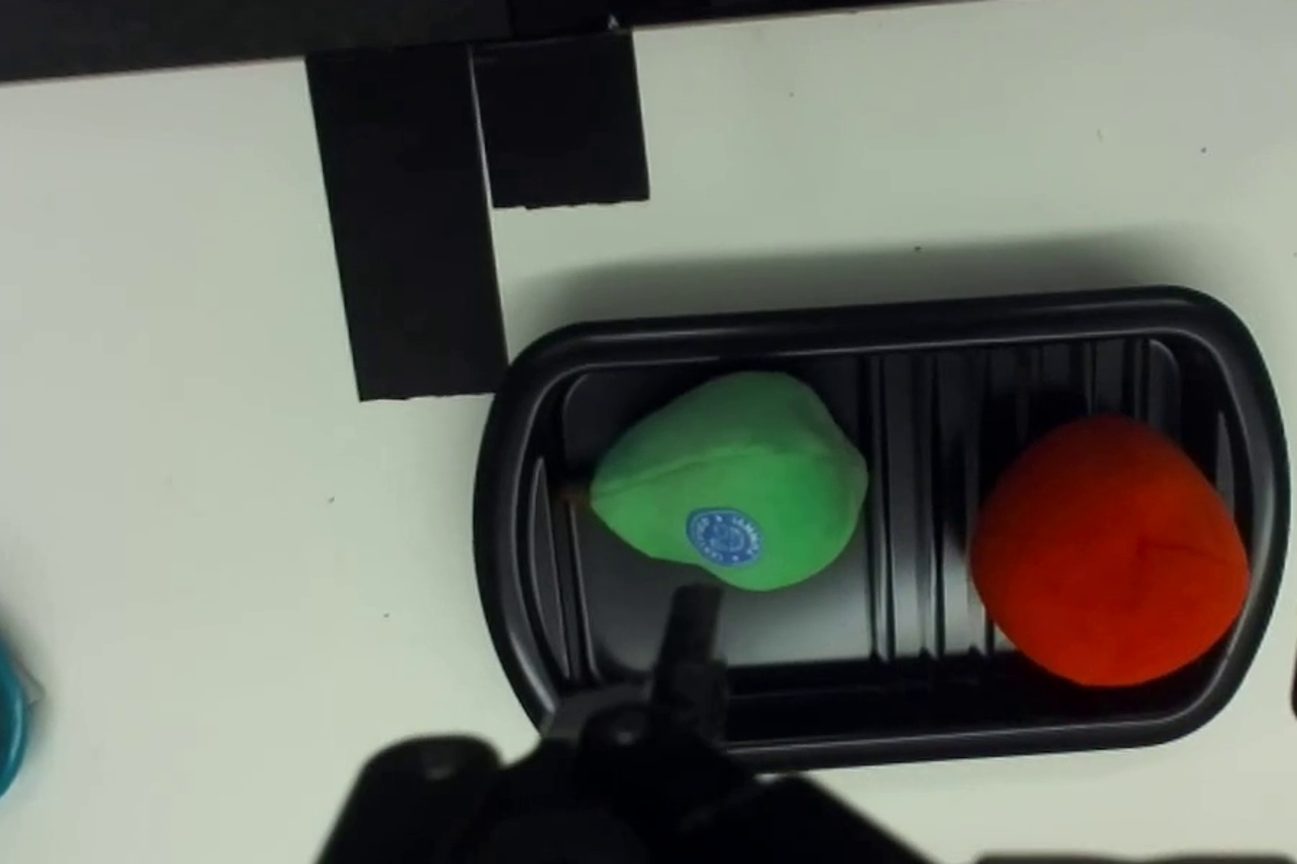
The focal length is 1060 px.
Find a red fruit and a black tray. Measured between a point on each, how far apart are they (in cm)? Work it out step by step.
Red fruit: at (1109, 547), depth: about 30.1 cm
Black tray: at (885, 704), depth: about 36.8 cm
Difference in the image plane: about 8.2 cm
Depth difference = 36.8 - 30.1 = 6.7 cm
Total distance = sqrt(difference in the image plane^2 + depth difference^2) = sqrt(8.2^2 + 6.7^2) = 10.6 cm
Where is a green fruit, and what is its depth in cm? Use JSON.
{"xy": [740, 482], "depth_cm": 29.2}
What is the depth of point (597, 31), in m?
0.32
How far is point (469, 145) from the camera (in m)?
0.33
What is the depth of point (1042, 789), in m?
0.39
